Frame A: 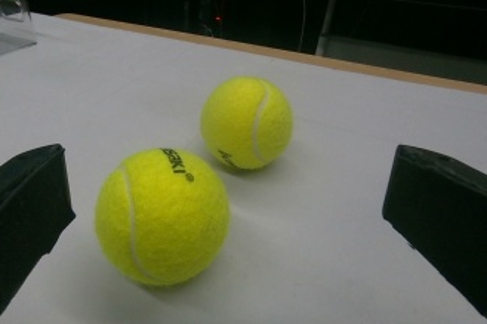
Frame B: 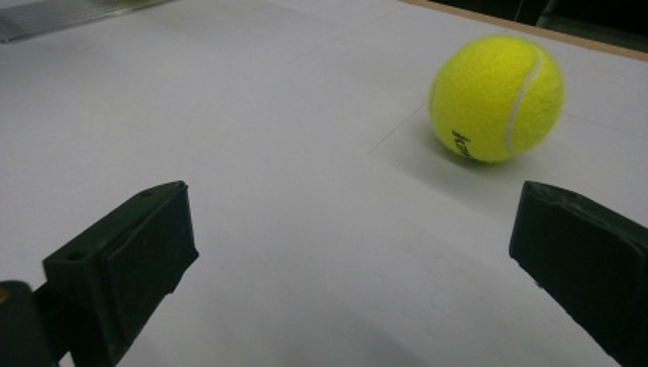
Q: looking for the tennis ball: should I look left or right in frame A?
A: left
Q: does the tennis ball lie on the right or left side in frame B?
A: right
